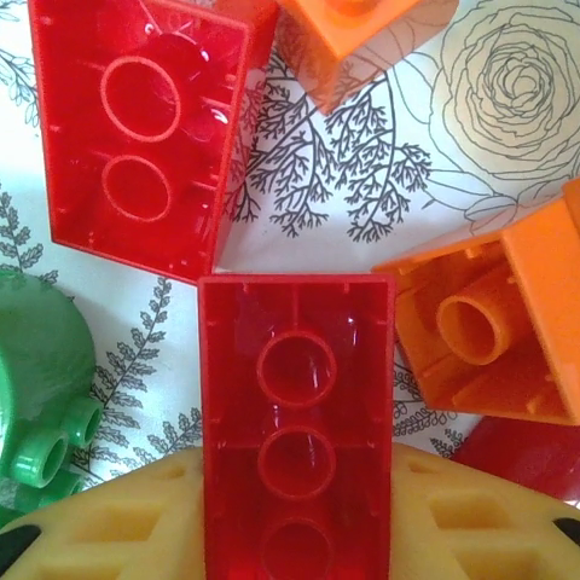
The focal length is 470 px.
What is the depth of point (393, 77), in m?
0.096
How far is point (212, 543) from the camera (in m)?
0.078
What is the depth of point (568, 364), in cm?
7.1
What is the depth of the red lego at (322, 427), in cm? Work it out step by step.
Real size: about 3.0 cm
Edges: (204, 427), (389, 427)
Size in the image = 389 - 204 = 185 px
Distance from the camera = focal length * real size / size in the image = 470 * 3.0 / 185 = 7.6 cm
